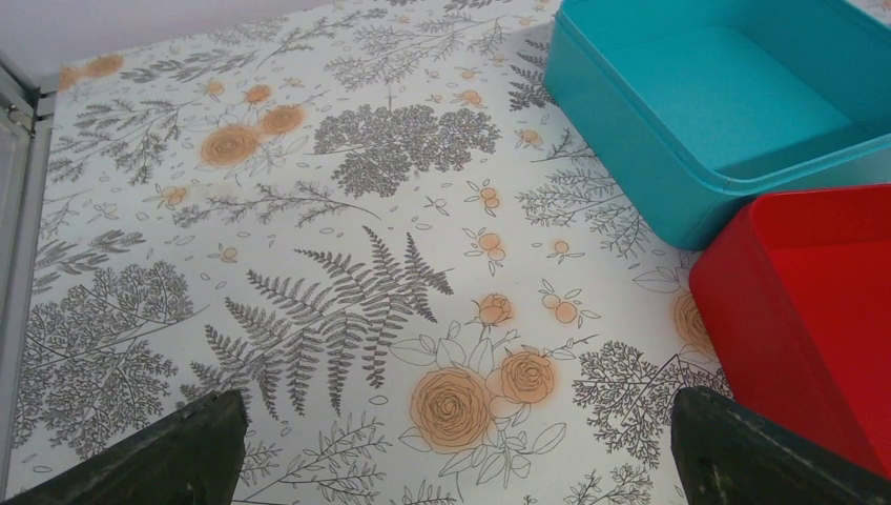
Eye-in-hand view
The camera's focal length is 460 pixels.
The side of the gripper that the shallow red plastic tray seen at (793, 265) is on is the right.
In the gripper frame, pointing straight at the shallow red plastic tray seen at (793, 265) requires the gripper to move down.
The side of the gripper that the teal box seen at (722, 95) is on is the right.
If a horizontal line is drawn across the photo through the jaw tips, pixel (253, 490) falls below it.
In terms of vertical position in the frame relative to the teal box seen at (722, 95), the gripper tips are further down.
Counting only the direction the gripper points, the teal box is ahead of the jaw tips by 0.286 metres.
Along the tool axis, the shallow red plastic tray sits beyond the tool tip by 0.160 metres.
